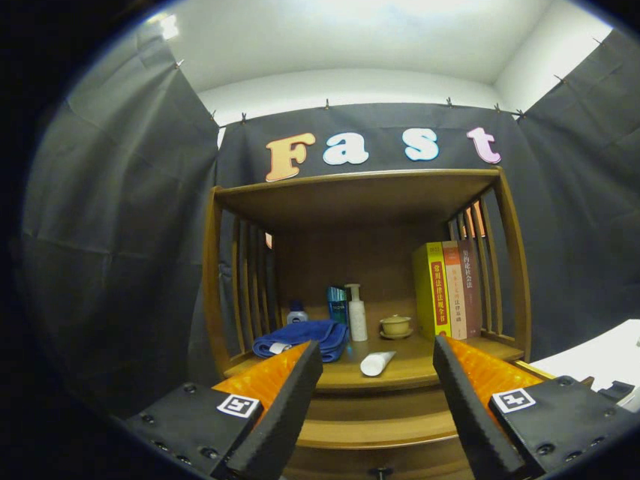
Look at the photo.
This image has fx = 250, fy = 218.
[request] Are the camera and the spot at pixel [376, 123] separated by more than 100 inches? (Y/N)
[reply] N.
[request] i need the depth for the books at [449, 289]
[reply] Maybe 19.8 inches.
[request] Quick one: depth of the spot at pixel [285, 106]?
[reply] It's 66.5 inches away.
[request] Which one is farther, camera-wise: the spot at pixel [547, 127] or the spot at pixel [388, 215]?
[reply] The spot at pixel [547, 127].
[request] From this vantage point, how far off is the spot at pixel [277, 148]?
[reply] I'd say 55.3 inches.
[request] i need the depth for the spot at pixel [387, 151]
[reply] It's roughly 50.0 inches from the lens.
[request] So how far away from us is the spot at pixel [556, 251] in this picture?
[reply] Depth: 35.5 inches.
